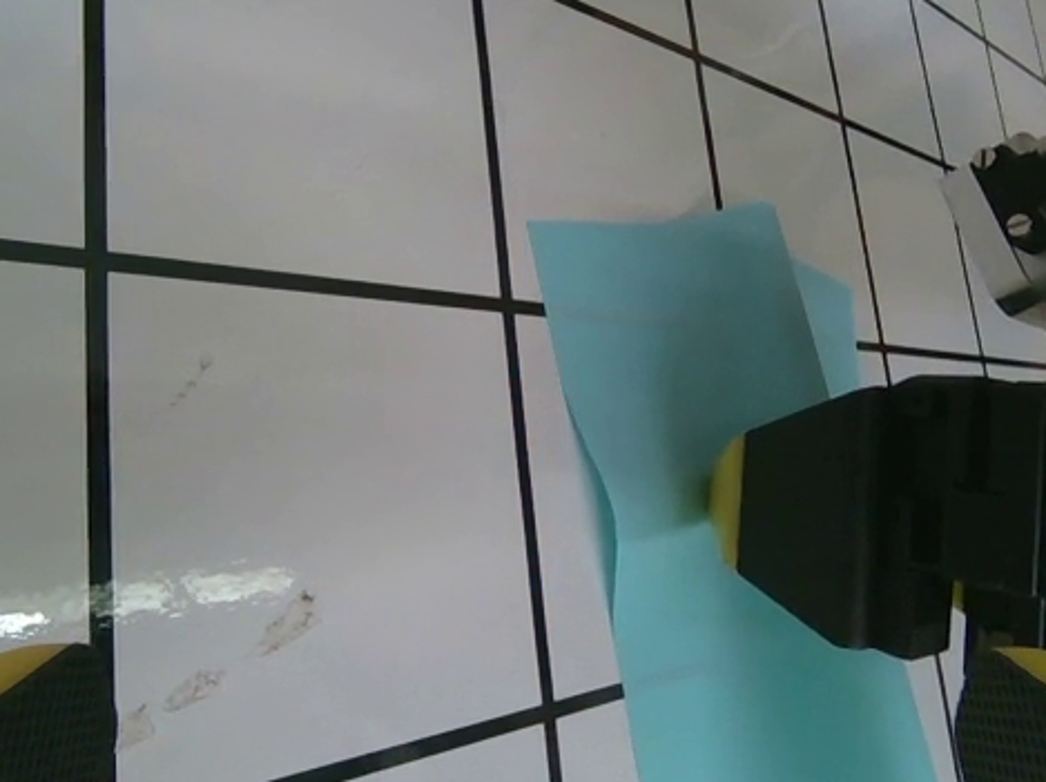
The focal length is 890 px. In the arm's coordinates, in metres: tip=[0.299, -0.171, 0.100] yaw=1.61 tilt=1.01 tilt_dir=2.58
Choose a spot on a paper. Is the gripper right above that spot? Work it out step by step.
Paper: at (781, 751)
Where the gripper would land: (195, 669)
Offset right in the image ≈ 0.178 m
Offset up in the image ≈ -0.026 m
Image right, in the arm's axes = (cos(yaw), sin(yaw)) = (cos(1.61), sin(1.61)) = (-0.039, 0.999)
Image up, in the arm's axes = (-sin(yaw), cos(yaw)) = (-0.999, -0.039)
Move = offset right × image right + offset up × image up = 0.178 × (-0.039, 0.999) + (-0.026) × (-0.999, -0.039) = (0.019, 0.179) m
Target = tip + move = (0.299, -0.171) + (0.019, 0.179) = (0.318, 0.008) m
Length of the move = √(0.019² + 0.179²) = 0.180 m
Lined up (within 0.02 m)? 0.180 ≥ 0.02, so no
